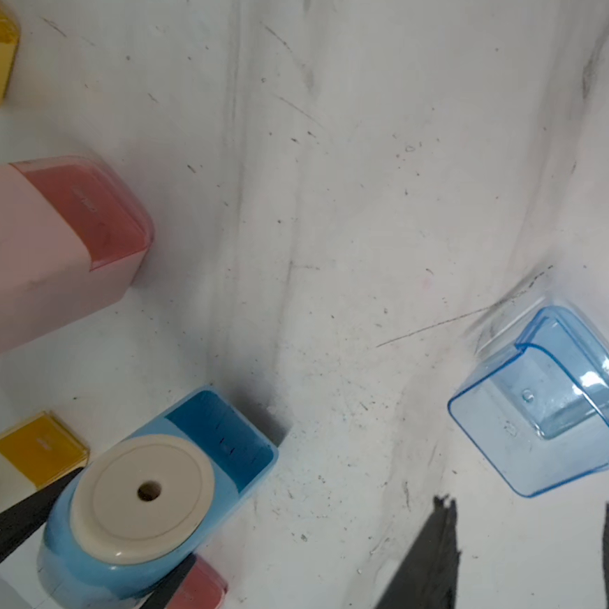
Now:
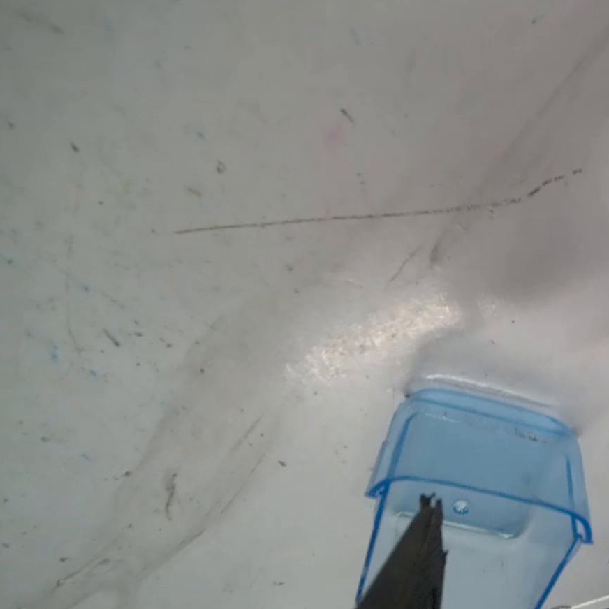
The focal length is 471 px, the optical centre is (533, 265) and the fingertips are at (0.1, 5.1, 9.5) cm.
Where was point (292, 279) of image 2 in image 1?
[429, 360]
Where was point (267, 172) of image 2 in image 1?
[404, 308]
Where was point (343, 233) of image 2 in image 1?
[445, 331]
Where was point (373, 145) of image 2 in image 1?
[445, 282]
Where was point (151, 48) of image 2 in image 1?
[348, 264]
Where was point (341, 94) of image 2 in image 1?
[424, 262]
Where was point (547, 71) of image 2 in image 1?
[512, 219]
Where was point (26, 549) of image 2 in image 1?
[353, 531]
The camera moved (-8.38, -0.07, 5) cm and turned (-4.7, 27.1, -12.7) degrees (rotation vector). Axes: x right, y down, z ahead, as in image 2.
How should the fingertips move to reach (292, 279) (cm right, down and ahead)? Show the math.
Same point in image 1: (429, 360)
Lens distortion: small
Without the rotation = (429, 360) rotated by (4.7, -27.1, 12.7) degrees = (128, 279)
Parallax in x = 128 − 292 = -164 px
Pixels from centre = 128 − 533 = -405 px
Depth = (focal length × move right − pixels from centre × move ahead) / parallax = (471 × (-8.38) − (-405) × 5) / (-164) = (-3946.98 − (-2025)) / (-164) = -1921.98 / (-164) = 11.7 cm
Right of the camera = (x − centre x) × depth / focal length = (292 − 533) × 11.7 / 471 = -6.0 cm
Down from the camera = (y − centre y) × depth / focal length = (279 − 265) × 11.7 / 471 = 0.3 cm
From the fingertips = (right, down, depth) − fingertips = (-6.0, 0.3, 11.7) − (0.1, 5.1, 9.5) = (-6.1, -4.8, 2.2) cm
Would closing now pinch that exact spot? no
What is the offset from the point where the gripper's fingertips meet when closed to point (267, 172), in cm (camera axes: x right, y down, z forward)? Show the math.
Same point in image 1: (404, 308)
Lens distortion: small
Without the rotation = (404, 308) rotated by (4.7, -27.1, 12.7) degrees = (101, 207)
Parallax in x = 101 − 267 = -166 px
Pixels from centre = 101 − 533 = -432 px
Depth = (focal length × move right − pixels from centre × move ahead) / parallax = (471 × (-8.38) − (-432) × 5) / (-166) = (-3946.98 − (-2160)) / (-166) = -1786.98 / (-166) = 10.8 cm
Right of the camera = (x − centre x) × depth / focal length = (267 − 533) × 10.8 / 471 = -6.1 cm
Down from the camera = (y − centre y) × depth / focal length = (172 − 265) × 10.8 / 471 = -2.1 cm
From the fingertips = (right, down, depth) − fingertips = (-6.1, -2.1, 10.8) − (0.1, 5.1, 9.5) = (-6.2, -7.2, 1.3) cm
Would closing now pinch that exact spot? no
